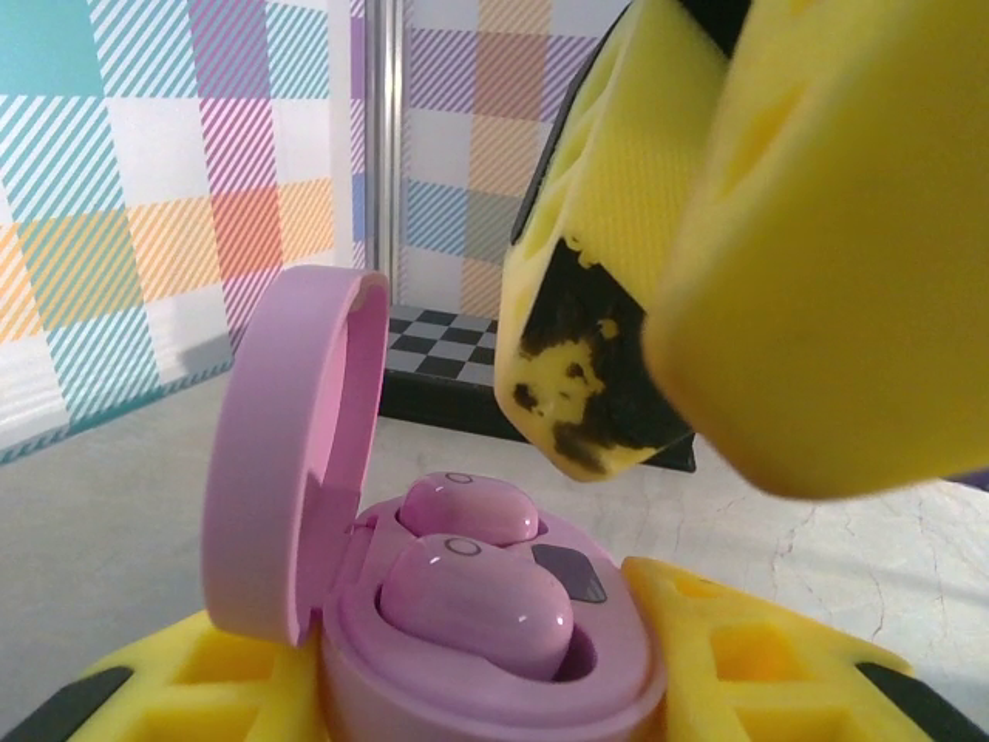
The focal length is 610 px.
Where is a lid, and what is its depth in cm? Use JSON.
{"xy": [291, 449], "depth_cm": 4.7}
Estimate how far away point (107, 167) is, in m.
0.500
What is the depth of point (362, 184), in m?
0.792
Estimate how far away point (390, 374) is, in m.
0.551
